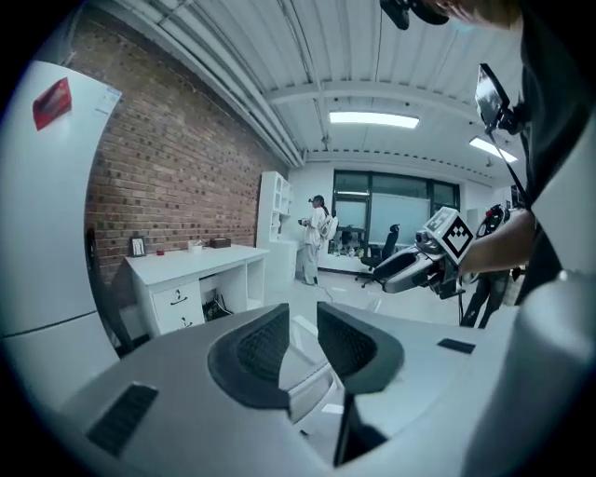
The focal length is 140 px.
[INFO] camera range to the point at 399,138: 199 cm.
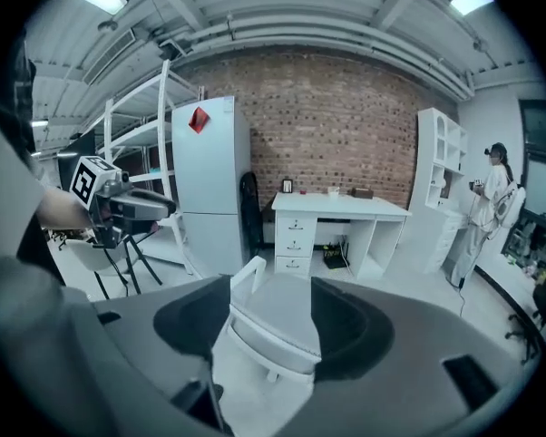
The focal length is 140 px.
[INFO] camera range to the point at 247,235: 119 cm.
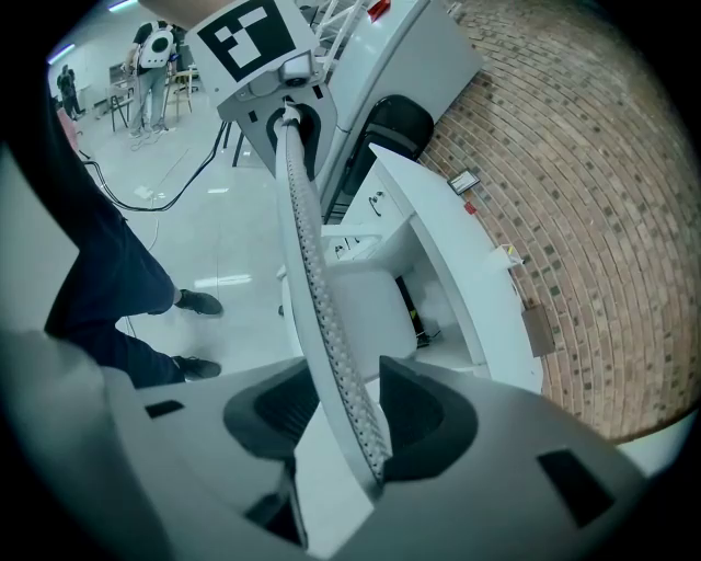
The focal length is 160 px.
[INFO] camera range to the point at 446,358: 53 cm.
